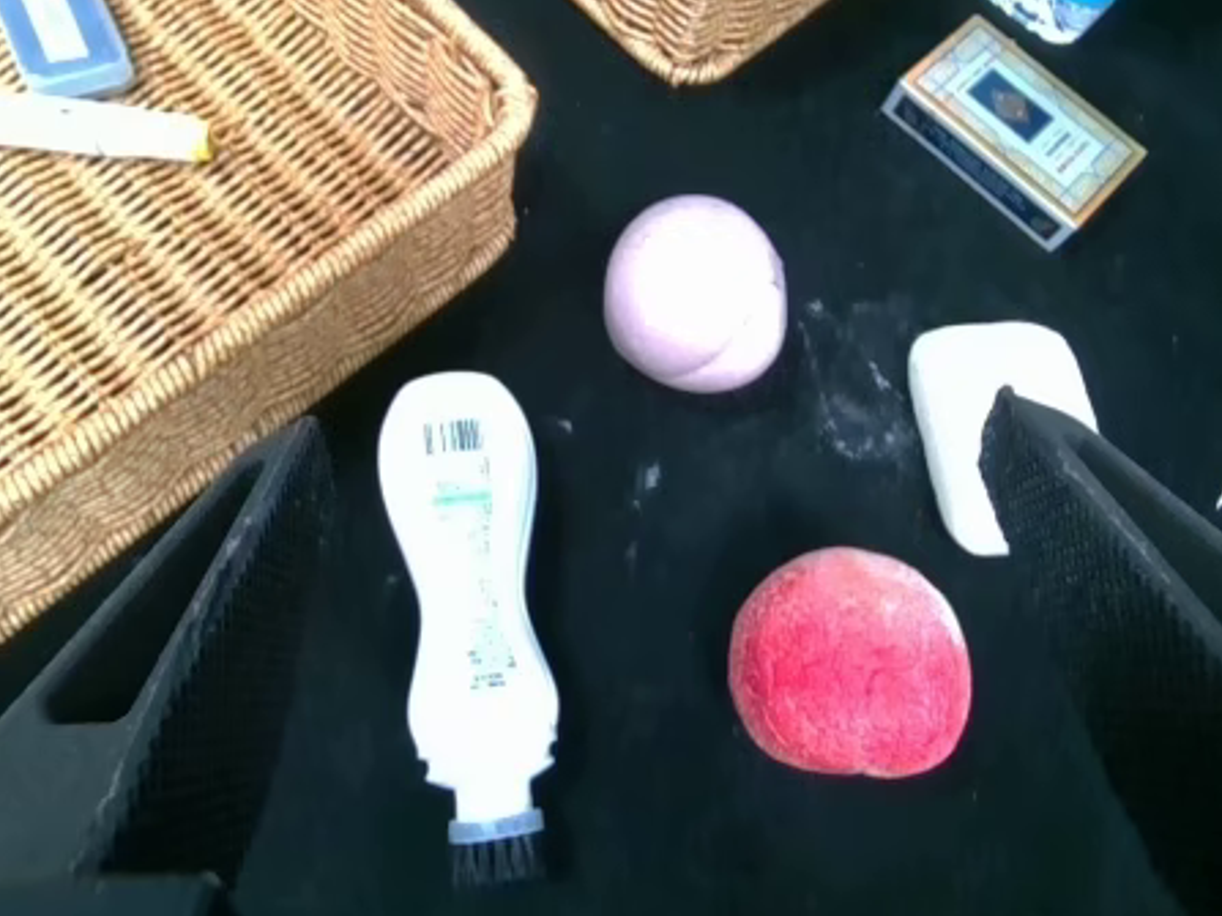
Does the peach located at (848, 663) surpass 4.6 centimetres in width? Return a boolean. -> True
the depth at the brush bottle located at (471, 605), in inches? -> Approximately 9.9 inches.
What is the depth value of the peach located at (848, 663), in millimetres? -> Approximately 234 millimetres.
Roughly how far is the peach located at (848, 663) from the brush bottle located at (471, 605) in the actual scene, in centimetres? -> Approximately 10.5 centimetres.
